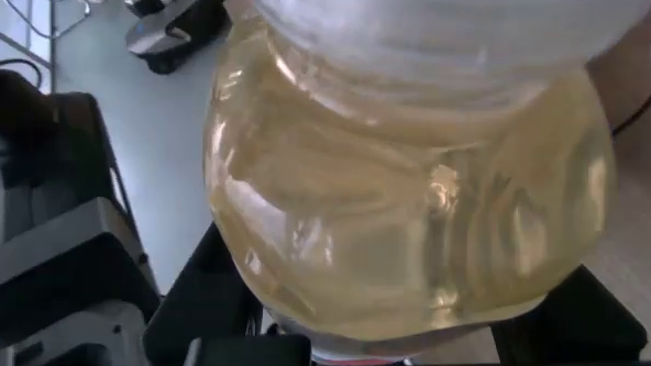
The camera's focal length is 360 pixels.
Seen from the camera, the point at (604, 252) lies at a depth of 32 centimetres.
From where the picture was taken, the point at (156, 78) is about 191 centimetres away.
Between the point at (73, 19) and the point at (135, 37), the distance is 125 centimetres.
